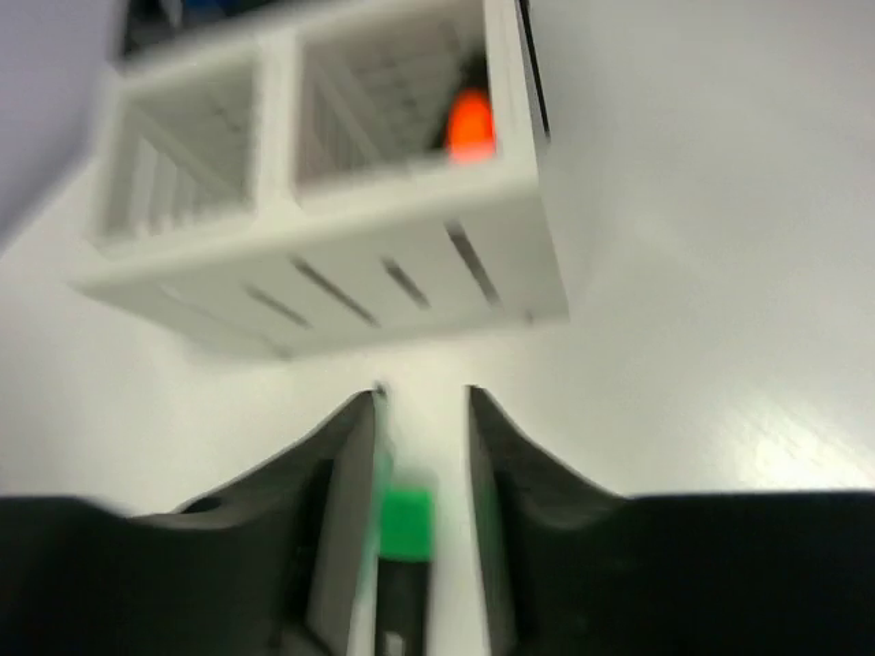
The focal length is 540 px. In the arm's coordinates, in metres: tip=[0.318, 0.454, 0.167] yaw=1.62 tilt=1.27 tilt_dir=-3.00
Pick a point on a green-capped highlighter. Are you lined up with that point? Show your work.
Green-capped highlighter: at (405, 515)
Spot straight below the gripper: (510, 466)
Gap right in the picture: about -0.051 m
Gap up in the picture: about -0.023 m
Picture right, in the arm's axes = (cos(yaw), sin(yaw)) = (cos(1.62), sin(1.62)) = (-0.049, 0.999)
Picture up, in the arm's axes = (-sin(yaw), cos(yaw)) = (-0.999, -0.049)
Move = gap right * picture right + gap up * picture up = -0.051 * (-0.049, 0.999) + (-0.023) * (-0.999, -0.049) = (0.025, -0.050) m
Goal = tip + move = (0.318, 0.454) + (0.025, -0.050) = (0.343, 0.404) m
Length of the move = sqrt(0.025^2 + (-0.050)^2) = 0.056 m
Lined up (within 0.02 m)? 0.056 >= 0.02, so no
